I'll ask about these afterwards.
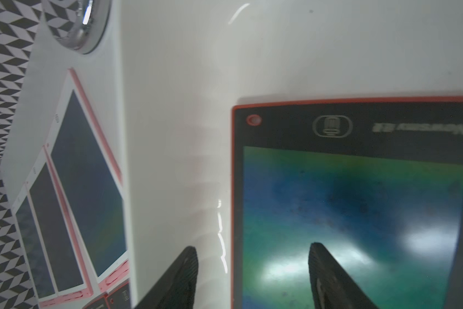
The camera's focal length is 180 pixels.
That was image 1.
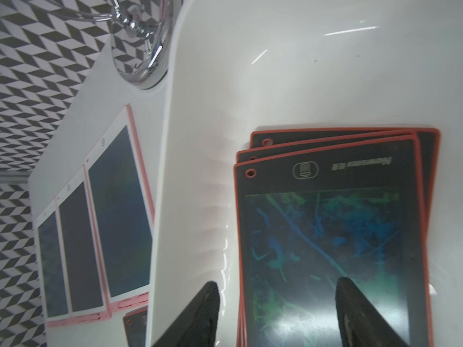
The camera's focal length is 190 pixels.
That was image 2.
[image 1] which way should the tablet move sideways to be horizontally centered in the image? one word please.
Right.
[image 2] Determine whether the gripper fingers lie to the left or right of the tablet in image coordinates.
Left.
